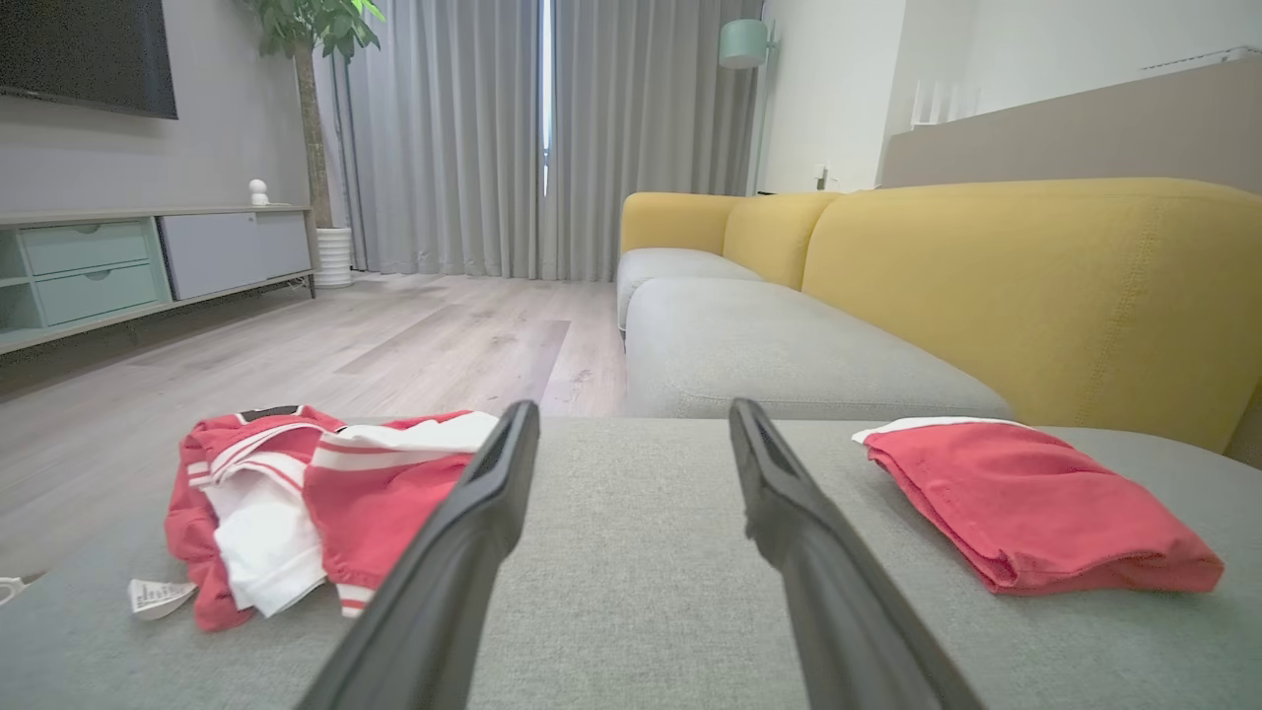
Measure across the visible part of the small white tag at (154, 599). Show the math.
True size ≈ 2.6 cm
Endpoints: (129, 598), (185, 602)
Size in the image = √((185 - 129)² + (602 - 598)²) = 56 px
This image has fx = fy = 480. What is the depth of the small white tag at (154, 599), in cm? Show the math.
Depth = focal length × true size / size in the image = 480 × 2.6 / 56 = 22.3 cm
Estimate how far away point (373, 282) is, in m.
3.273
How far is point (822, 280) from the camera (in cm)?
154.6
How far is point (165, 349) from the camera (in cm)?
174.5
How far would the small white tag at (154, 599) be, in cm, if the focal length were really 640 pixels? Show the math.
Depth = focal length × true size / size in the image = 640 × 2.6 / 56 = 29.7 cm
